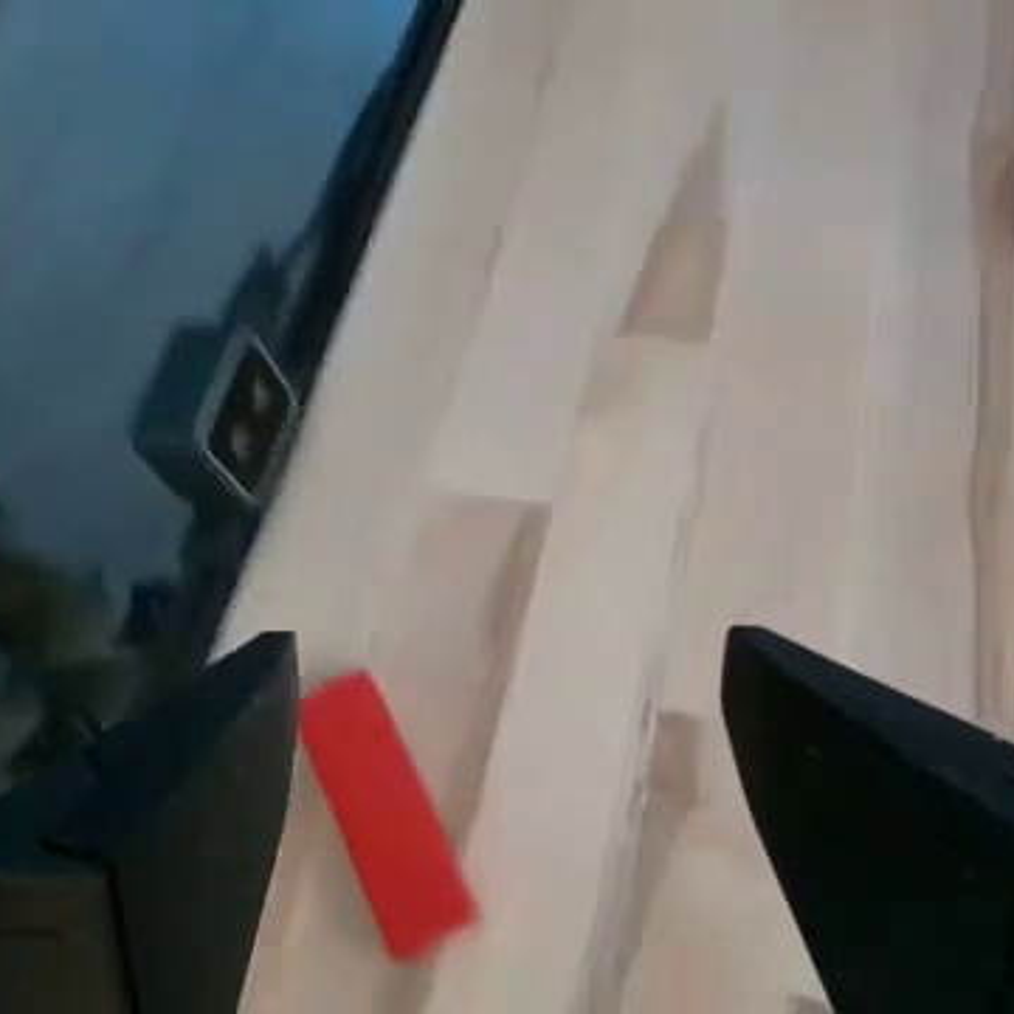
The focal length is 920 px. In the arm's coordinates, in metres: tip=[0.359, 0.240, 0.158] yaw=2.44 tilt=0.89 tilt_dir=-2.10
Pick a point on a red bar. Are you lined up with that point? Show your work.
Red bar: at (381, 812)
Spot straight below the gripper: (598, 866)
Error right in the picture: about -0.058 m
Error up in the picture: about 0.014 m
Picture right, in the arm's axes = (cos(yaw), sin(yaw)) = (cos(2.44), sin(2.44)) = (-0.764, 0.645)
Picture up, in the arm's axes = (-sin(yaw), cos(yaw)) = (-0.645, -0.764)
Move = error right * picture right + error up * picture up = -0.058 * (-0.764, 0.645) + 0.014 * (-0.645, -0.764) = (0.035, -0.048) m
Target = tip + move = (0.359, 0.240) + (0.035, -0.048) = (0.394, 0.192) m
Length of the move = sqrt(0.035^2 + (-0.048)^2) = 0.059 m
Lined up (within 0.02 m)? 0.059 >= 0.02, so no
